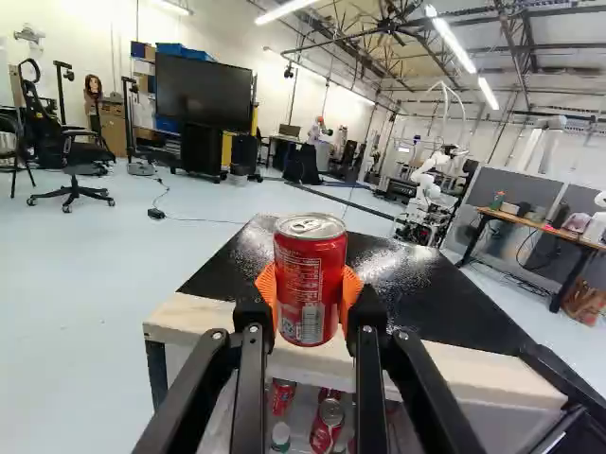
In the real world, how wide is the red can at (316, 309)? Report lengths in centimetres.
5.1 cm
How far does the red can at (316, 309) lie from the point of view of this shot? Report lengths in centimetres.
Looks like 18.0 cm.
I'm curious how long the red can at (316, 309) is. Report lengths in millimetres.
Approximately 112 mm.
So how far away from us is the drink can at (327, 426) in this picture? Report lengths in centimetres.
43.6 cm from the camera.
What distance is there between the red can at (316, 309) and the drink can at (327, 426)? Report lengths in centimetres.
About 40.1 cm.
